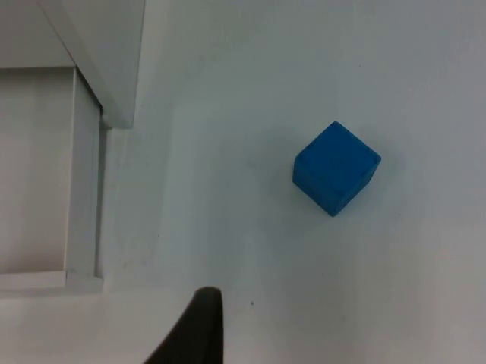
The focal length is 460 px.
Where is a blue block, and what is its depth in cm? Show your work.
Location: (336, 164)
Endpoints: (307, 194), (361, 140)
Apparent span = √((361 - 307)² + (194 - 140)²) = 76 px
True span ≈ 6.3 cm
Distance = focal length × true span / apparent span = 460 × 6.3 / 76 = 38.1 cm
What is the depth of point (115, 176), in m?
0.419
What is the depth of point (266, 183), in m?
0.409
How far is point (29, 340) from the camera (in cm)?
36.7
